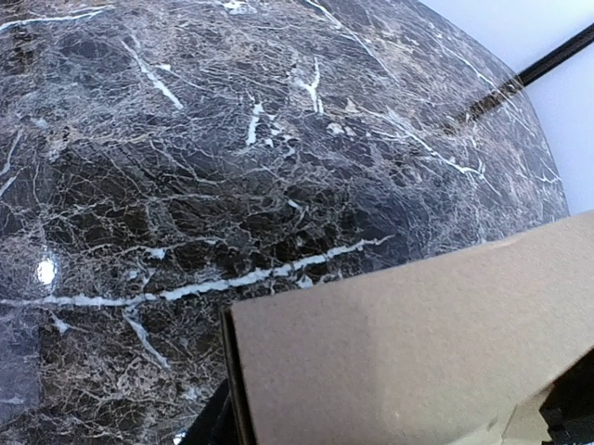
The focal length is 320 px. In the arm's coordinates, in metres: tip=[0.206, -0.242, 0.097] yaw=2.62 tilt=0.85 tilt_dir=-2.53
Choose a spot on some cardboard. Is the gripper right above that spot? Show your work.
Cardboard: pixel (409, 354)
Going straight down, the gripper lands at: (229, 365)
Gap right in the picture ≈ 0.012 m
Gap up in the picture ≈ 0.014 m
Picture right, in the arm's axes = (cos(yaw), sin(yaw)) = (cos(2.62), sin(2.62)) = (-0.867, 0.498)
Picture up, in the arm's axes = (-sin(yaw), cos(yaw)) = (-0.498, -0.867)
Move = gap right × picture right + gap up × picture up = 0.012 × (-0.867, 0.498) + 0.014 × (-0.498, -0.867) = (-0.017, -0.006) m
New position = tip + move = (0.206, -0.242) + (-0.017, -0.006) = (0.189, -0.248) m
Length of the move = √((-0.017)² + (-0.006)²) = 0.018 m
Lined up (within 0.02 m)? 0.018 < 0.02, so yes
